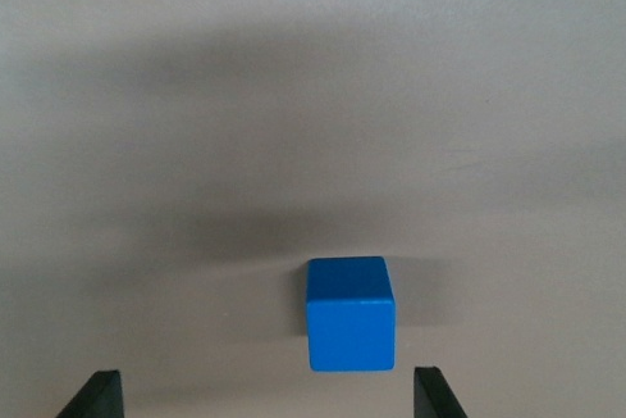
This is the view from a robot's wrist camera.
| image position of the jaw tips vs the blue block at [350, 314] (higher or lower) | lower |
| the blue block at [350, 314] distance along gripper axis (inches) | 4.3 |
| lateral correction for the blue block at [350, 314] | right |
